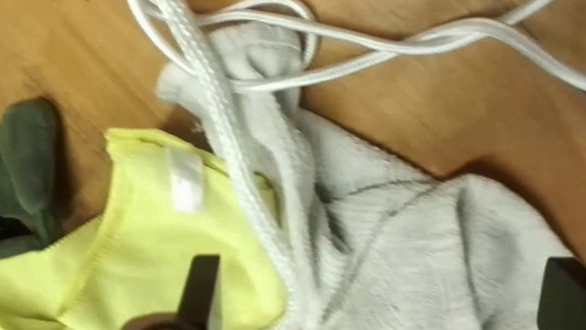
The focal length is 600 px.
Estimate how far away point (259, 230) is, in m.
0.33
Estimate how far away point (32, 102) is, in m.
0.41
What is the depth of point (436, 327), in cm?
31.1
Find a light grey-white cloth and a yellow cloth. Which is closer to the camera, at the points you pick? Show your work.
Light grey-white cloth: at (421, 249), depth: about 30.6 cm
Yellow cloth: at (63, 292), depth: about 38.5 cm
Comparison: 30.6 < 38.5
Answer: light grey-white cloth
